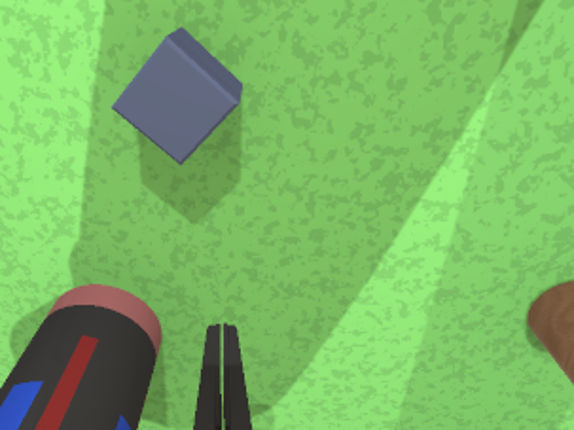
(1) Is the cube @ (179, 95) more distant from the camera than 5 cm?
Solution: yep
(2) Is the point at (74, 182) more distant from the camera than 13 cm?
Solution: yep
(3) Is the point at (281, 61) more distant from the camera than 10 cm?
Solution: yep
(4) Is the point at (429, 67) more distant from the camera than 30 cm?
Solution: nope
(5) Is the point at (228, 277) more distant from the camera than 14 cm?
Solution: yep
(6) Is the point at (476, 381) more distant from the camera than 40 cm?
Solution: nope
